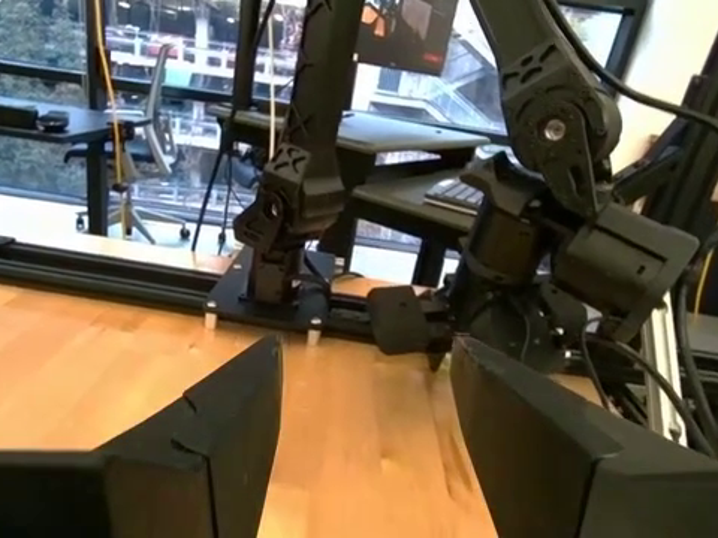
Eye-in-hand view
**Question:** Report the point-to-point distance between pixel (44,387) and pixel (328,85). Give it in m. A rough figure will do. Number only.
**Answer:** 0.34

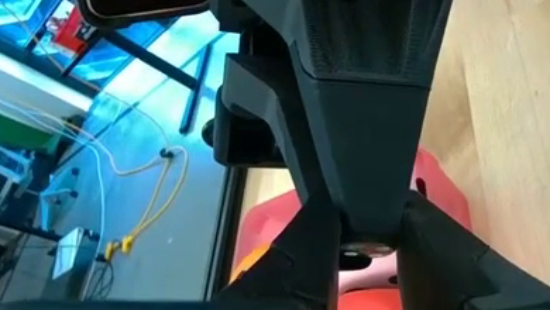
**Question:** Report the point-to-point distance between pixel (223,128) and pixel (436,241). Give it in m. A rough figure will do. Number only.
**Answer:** 0.13

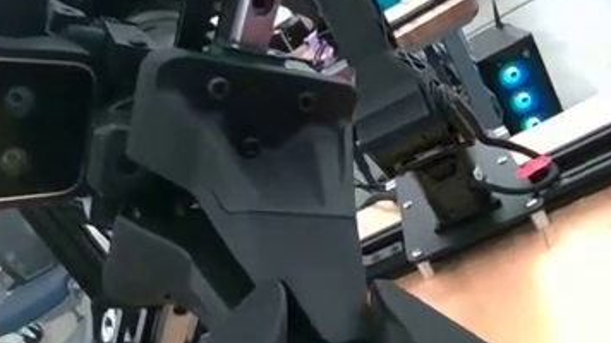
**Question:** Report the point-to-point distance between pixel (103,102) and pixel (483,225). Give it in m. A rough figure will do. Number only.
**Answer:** 0.42

